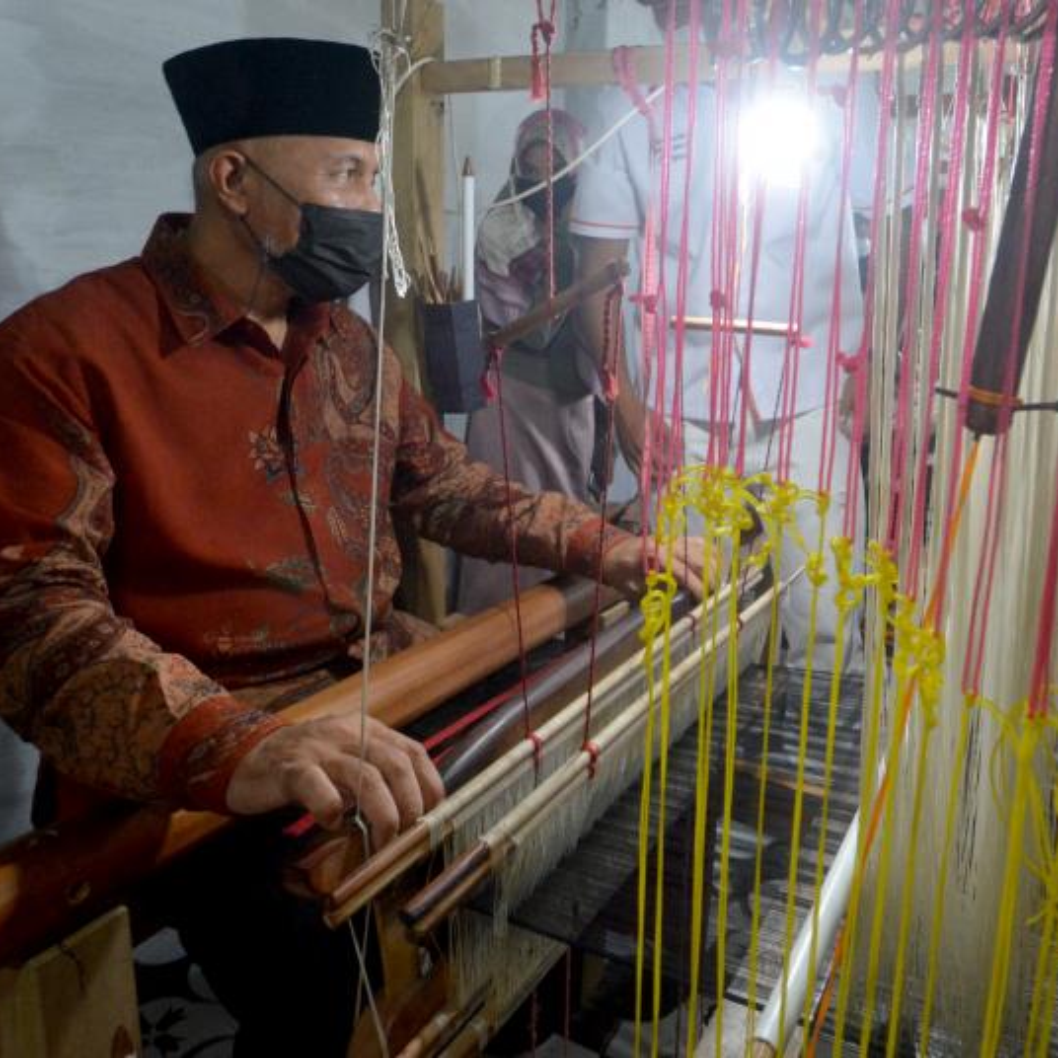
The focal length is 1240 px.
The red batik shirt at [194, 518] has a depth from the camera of 1.5 meters.
